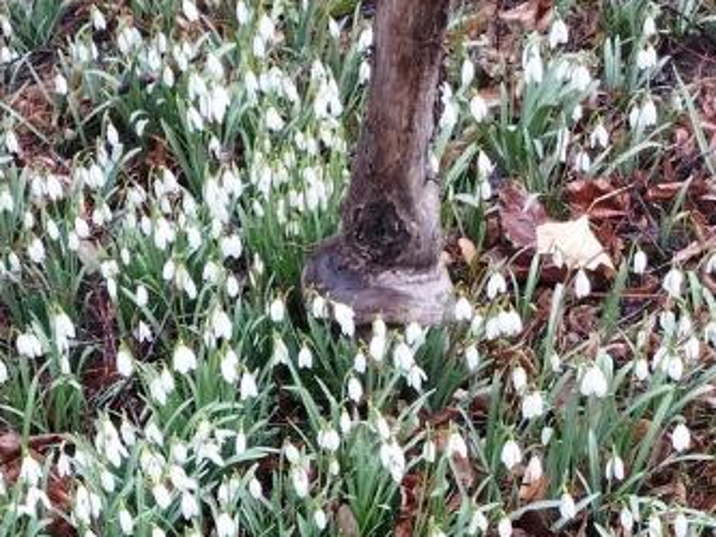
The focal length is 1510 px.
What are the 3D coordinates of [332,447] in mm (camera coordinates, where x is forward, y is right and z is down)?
(3199, -55, 380)

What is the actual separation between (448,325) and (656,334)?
0.53m

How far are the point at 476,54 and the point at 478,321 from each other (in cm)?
130

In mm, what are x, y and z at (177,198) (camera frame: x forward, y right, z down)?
(4040, -485, -189)

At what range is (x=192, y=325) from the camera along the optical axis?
12.3 ft

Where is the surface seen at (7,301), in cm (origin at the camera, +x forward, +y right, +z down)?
(381, -90, 8)

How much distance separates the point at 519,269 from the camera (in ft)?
12.9

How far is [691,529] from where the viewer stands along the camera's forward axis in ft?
9.78

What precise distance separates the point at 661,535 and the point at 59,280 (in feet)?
5.44

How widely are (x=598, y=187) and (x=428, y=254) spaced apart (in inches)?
25.8

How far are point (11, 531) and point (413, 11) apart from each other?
1.43m

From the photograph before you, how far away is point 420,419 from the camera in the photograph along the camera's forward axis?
11.8ft

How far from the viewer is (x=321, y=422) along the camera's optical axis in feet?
10.8

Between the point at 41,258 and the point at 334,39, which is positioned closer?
the point at 41,258

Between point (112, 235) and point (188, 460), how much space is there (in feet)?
2.90

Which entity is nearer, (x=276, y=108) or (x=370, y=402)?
(x=370, y=402)

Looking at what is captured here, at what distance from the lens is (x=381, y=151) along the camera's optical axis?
3.52 meters

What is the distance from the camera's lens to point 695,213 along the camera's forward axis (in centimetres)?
406

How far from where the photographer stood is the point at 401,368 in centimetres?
334

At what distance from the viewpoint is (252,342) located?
12.0ft
